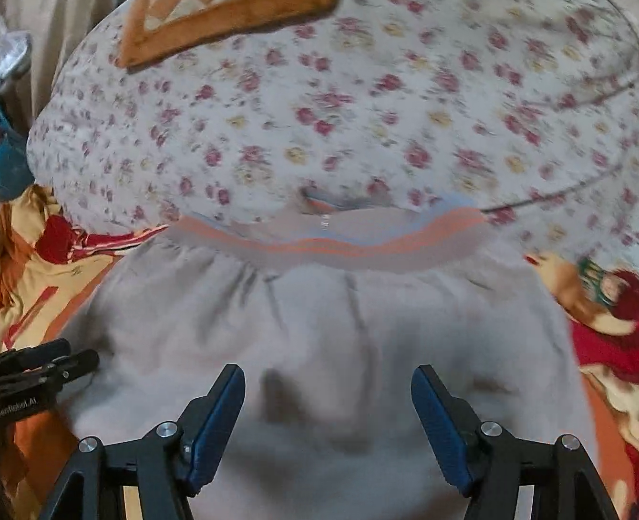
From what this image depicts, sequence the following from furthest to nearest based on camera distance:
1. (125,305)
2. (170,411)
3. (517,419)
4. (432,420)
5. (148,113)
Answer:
(148,113) → (125,305) → (170,411) → (517,419) → (432,420)

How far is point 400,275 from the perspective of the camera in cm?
21.9

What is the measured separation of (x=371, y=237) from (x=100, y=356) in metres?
0.272

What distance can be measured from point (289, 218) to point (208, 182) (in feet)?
0.457

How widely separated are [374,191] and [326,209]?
0.190 ft

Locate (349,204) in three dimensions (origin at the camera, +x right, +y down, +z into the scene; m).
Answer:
(0.033, -0.062, 0.324)

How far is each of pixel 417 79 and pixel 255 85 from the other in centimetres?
20.7

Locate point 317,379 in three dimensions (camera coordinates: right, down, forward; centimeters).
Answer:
(-0.1, 6.9, 16.1)

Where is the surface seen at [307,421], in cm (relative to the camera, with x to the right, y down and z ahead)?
(-0.7, 8.8, 14.4)

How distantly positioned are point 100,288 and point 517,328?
0.374m

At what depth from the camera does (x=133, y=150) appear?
407 millimetres

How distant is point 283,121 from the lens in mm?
338

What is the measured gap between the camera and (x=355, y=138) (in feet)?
1.053

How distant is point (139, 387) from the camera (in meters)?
0.175

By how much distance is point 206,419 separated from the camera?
0.244 ft

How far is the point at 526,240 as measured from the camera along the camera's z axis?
0.290 m

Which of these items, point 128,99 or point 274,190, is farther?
point 128,99

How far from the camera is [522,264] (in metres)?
0.189

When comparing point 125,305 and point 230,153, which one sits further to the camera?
point 230,153

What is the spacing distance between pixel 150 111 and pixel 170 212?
0.192m

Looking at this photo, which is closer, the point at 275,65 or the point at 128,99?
the point at 275,65

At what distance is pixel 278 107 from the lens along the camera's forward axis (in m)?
0.338

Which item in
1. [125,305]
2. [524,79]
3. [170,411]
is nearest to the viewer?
[170,411]
